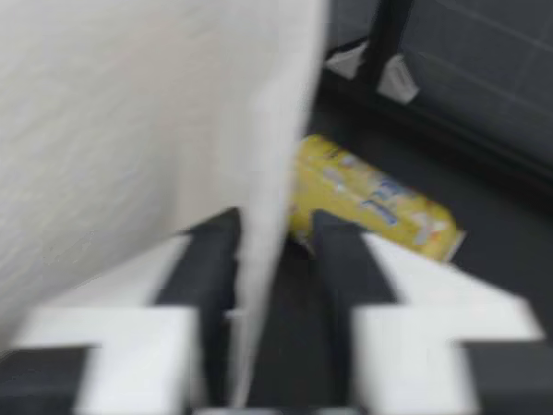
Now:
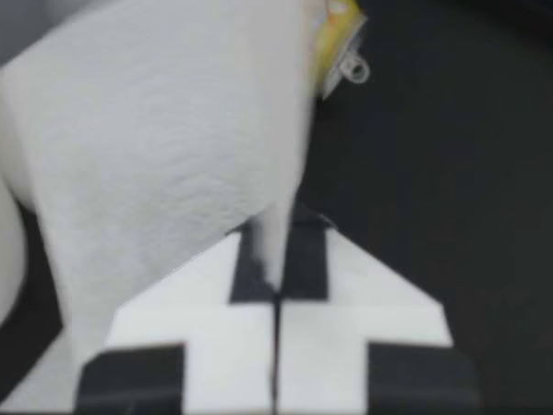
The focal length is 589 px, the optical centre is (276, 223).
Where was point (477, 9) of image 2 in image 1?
[543, 211]
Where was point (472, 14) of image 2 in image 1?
[538, 215]
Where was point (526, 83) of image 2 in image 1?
out of view
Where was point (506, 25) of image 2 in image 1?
out of view
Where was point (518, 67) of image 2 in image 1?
out of view
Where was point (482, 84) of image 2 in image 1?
out of view
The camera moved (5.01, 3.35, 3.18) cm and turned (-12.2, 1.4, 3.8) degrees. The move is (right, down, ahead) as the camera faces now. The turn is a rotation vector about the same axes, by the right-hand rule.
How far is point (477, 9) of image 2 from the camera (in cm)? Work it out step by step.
In image 1: (543, 211)
Lens distortion: small
Without the rotation = (543, 211) rotated by (12.2, -1.4, -3.8) degrees = (528, 66)
Shift in y = 66 - 9 = 57 px
Pixels from centre = 66 - 223 = -157 px
Depth = (focal length · move down - pixels from centre · move ahead) / shift = (589 · 3.35 - (-157) · 3.18) / 57 = (1973.15 - (-499.26)) / 57 = 2472.41 / 57 = 43.4 cm
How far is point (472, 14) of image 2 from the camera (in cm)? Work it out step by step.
In image 1: (538, 215)
Lens distortion: small
Without the rotation = (538, 215) rotated by (12.2, -1.4, -3.8) degrees = (523, 71)
Shift in y = 71 - 14 = 57 px
Pixels from centre = 71 - 223 = -152 px
Depth = (focal length · move down - pixels from centre · move ahead) / shift = (589 · 3.35 - (-152) · 3.18) / 57 = (1973.15 - (-483.36)) / 57 = 2456.51 / 57 = 43.1 cm
